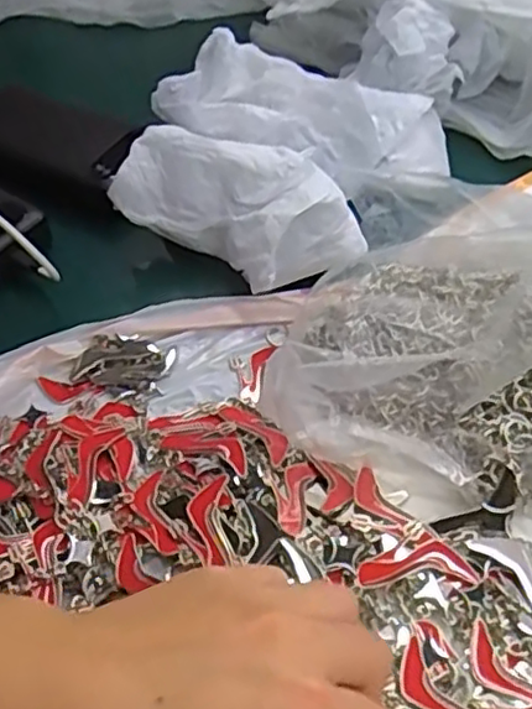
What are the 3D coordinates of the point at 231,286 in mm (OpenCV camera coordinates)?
(-19, -37, 418)

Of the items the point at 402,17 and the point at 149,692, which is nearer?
the point at 149,692

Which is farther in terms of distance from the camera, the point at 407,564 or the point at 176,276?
the point at 176,276

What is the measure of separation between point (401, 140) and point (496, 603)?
0.27 m

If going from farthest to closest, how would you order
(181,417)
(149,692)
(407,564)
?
(181,417), (407,564), (149,692)

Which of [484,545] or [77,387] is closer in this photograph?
[484,545]

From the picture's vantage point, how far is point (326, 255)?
41.5 cm

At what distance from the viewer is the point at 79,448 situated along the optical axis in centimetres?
35.1

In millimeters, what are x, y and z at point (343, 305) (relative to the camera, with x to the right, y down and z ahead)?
(37, -24, 374)

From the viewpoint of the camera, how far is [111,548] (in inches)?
12.52

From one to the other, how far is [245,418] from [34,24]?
49.3 centimetres

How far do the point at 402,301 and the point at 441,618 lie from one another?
149mm

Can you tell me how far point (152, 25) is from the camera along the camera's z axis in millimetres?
645

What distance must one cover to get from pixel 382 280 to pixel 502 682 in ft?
0.61

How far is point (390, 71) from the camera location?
476 mm

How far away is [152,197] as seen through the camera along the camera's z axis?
16.70 inches

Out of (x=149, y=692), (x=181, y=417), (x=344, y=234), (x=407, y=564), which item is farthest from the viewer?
(x=344, y=234)

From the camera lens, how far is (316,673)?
0.22 m

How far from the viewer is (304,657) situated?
0.22 m

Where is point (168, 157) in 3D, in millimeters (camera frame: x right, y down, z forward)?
(-55, -109, 421)

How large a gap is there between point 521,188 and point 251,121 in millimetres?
163

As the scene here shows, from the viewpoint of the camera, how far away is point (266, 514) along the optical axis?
320mm

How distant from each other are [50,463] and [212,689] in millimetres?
168
